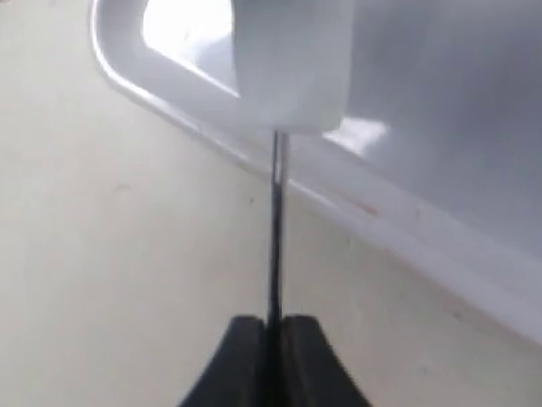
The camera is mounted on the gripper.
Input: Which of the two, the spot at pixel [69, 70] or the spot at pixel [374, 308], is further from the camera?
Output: For the spot at pixel [69, 70] versus the spot at pixel [374, 308], the deeper object is the spot at pixel [69, 70].
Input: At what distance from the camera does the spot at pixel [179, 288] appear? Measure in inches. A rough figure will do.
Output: The camera sees the spot at pixel [179, 288] at a depth of 9 in.
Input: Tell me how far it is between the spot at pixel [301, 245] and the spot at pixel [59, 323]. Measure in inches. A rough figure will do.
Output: Straight-line distance, the spot at pixel [301, 245] to the spot at pixel [59, 323]: 5 in.
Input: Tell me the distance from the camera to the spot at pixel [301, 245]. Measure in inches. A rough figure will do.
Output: Seen from the camera, the spot at pixel [301, 245] lies at a depth of 8 in.
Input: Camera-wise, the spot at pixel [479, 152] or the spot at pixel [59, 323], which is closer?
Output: Checking the spot at pixel [479, 152] against the spot at pixel [59, 323], the one with less depth is the spot at pixel [479, 152].
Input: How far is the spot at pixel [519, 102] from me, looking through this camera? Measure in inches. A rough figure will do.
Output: The photo places the spot at pixel [519, 102] at a depth of 7 in.
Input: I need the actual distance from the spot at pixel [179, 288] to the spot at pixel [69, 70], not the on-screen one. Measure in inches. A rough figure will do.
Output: Measured in 3D, the distance from the spot at pixel [179, 288] to the spot at pixel [69, 70] is 4 in.
